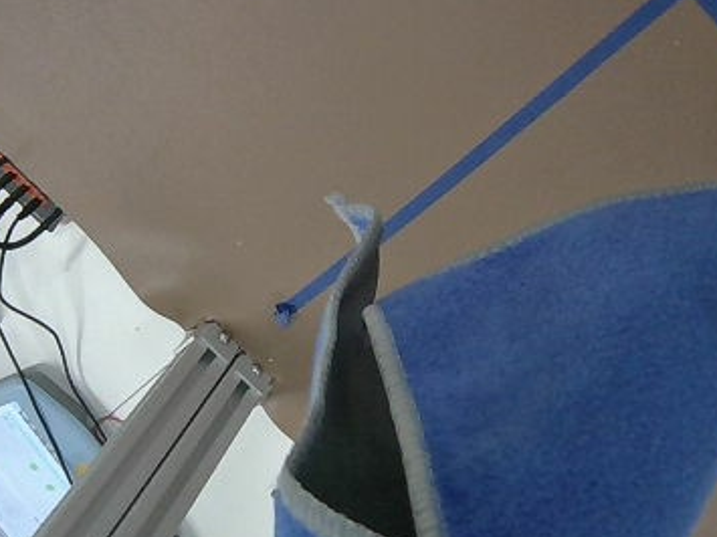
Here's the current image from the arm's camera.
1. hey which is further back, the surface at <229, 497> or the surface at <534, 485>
surface at <229, 497>
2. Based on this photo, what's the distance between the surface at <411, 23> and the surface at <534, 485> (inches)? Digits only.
15.1
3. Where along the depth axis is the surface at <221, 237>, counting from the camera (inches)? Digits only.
24.6
